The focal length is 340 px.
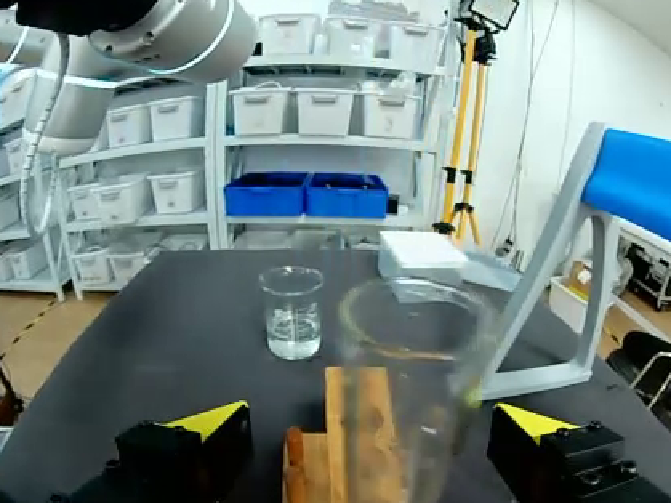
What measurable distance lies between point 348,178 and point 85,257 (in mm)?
1798

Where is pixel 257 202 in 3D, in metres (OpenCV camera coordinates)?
(-0.401, -0.253, 1.686)

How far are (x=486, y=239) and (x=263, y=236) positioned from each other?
63.83 inches

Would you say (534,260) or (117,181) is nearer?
(534,260)

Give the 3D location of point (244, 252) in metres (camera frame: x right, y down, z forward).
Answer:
(-0.177, -0.001, 0.639)

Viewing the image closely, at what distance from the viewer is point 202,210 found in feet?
5.89

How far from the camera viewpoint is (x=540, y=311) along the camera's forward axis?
43.7cm

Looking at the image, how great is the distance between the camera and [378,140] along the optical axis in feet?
5.31

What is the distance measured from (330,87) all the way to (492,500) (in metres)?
2.12

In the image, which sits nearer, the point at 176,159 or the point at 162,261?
the point at 162,261

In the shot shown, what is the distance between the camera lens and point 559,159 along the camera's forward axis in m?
2.20

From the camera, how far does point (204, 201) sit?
192.3 centimetres

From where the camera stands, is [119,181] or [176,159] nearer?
[119,181]

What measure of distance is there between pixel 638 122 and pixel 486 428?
3.51m

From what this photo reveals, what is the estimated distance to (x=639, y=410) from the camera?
0.23m

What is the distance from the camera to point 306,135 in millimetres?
1603

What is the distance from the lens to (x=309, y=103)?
4.925 ft
